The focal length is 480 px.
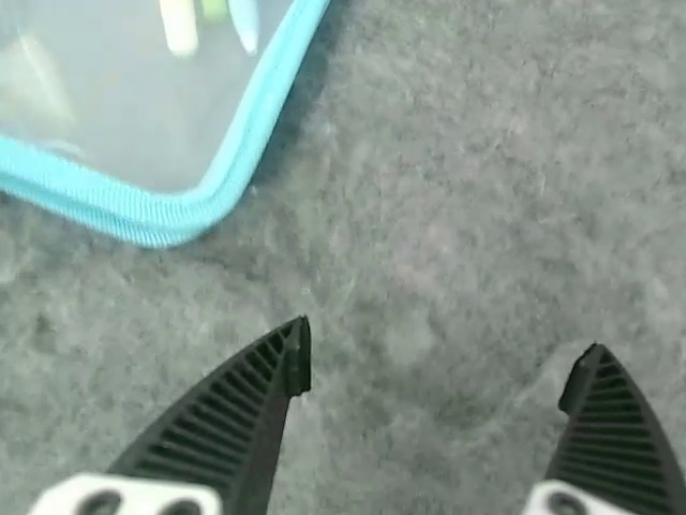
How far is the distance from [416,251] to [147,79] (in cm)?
11.8

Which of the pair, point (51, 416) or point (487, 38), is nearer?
point (51, 416)

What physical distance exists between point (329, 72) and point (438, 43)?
49 millimetres

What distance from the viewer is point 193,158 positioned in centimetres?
17.6

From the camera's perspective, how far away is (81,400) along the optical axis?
0.513 ft

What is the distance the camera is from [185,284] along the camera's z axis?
0.549 feet

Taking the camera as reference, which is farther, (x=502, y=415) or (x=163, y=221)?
(x=502, y=415)

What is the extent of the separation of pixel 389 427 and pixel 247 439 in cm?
9.0

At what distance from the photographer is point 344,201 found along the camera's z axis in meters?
0.182

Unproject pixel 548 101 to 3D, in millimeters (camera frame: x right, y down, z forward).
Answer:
(82, -66, 205)

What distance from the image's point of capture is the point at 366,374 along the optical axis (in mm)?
171

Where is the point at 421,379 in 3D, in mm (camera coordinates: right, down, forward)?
(25, 44, 174)

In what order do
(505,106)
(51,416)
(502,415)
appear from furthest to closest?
(505,106)
(502,415)
(51,416)

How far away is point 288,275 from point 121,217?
5.7 cm

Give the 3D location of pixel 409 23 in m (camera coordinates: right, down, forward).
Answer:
(0.023, -0.097, 0.201)

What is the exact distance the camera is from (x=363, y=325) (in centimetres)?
17.4

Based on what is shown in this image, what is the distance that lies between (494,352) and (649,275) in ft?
0.243

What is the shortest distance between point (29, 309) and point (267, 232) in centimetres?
8.1

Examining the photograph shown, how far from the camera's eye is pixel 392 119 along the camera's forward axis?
0.192m

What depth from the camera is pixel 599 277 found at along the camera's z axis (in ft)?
0.631

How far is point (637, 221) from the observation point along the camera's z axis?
0.656 ft

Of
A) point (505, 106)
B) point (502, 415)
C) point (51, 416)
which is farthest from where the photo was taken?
point (505, 106)

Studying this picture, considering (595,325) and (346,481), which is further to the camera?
(595,325)
